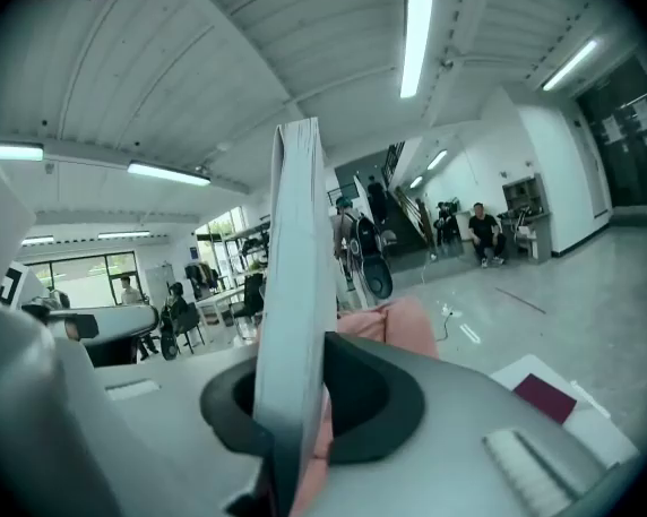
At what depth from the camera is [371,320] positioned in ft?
1.808

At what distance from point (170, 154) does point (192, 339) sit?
3036mm

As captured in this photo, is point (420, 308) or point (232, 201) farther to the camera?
point (232, 201)

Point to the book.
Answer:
(300, 273)

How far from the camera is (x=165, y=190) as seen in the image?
7.156 feet

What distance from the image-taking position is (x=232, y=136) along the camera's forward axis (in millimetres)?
1790

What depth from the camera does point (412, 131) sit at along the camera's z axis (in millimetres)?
2399

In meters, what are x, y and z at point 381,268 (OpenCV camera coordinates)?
(0.587, 0.105, 1.682)

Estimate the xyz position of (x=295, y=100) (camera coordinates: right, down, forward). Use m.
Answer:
(-0.279, -1.651, 1.369)

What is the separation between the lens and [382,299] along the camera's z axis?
165.1 centimetres

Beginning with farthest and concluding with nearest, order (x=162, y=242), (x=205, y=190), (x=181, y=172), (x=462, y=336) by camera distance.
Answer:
(x=162, y=242)
(x=205, y=190)
(x=181, y=172)
(x=462, y=336)

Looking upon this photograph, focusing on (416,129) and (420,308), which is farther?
(416,129)

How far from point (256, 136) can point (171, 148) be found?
45.53 inches

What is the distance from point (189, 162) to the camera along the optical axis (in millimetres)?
1888

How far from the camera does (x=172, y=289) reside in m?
2.185

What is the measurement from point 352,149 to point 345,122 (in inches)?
23.16

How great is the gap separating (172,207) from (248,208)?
69.57 inches

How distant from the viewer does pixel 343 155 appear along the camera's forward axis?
2772 millimetres
